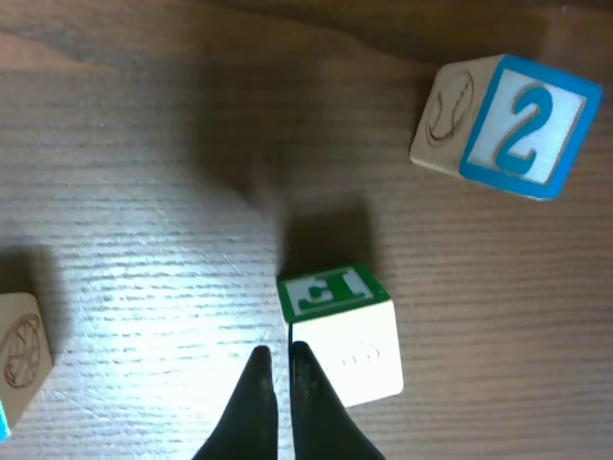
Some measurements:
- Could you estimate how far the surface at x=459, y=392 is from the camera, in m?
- about 0.16 meters
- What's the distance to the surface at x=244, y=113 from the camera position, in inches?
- about 5 inches
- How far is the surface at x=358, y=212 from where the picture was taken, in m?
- about 0.14 meters
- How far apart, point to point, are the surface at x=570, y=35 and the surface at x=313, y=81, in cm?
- about 8 centimeters
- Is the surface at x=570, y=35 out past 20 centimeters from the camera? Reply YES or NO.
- NO
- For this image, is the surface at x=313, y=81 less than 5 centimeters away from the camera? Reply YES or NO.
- NO
